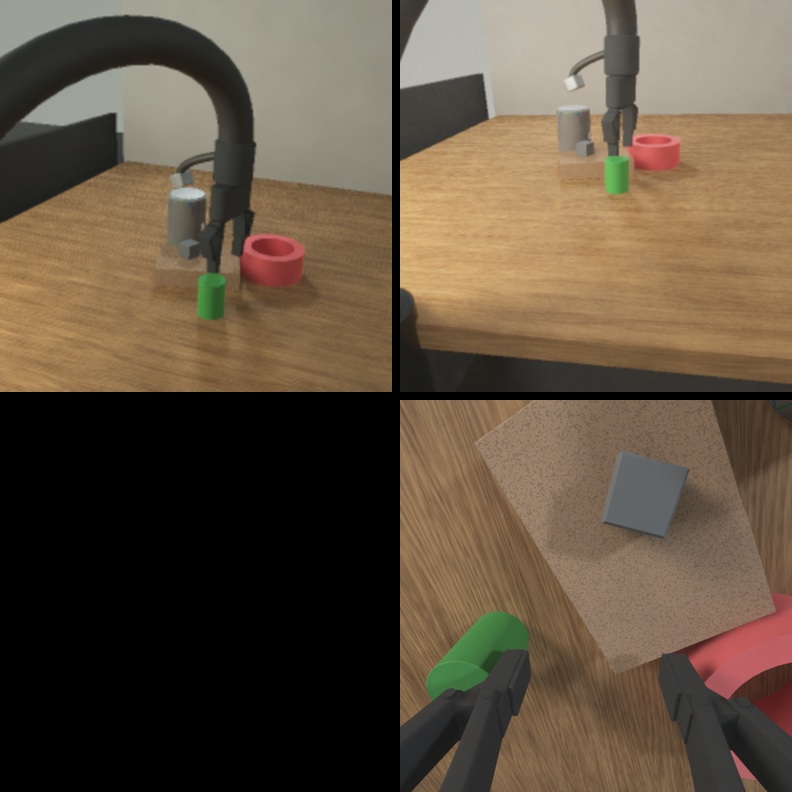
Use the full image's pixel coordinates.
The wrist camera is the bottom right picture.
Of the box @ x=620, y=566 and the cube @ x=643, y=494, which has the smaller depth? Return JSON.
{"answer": "cube"}

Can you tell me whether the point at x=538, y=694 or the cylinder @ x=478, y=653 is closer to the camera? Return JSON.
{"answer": "cylinder @ x=478, y=653"}

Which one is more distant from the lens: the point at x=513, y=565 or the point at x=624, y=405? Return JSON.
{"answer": "point at x=513, y=565"}

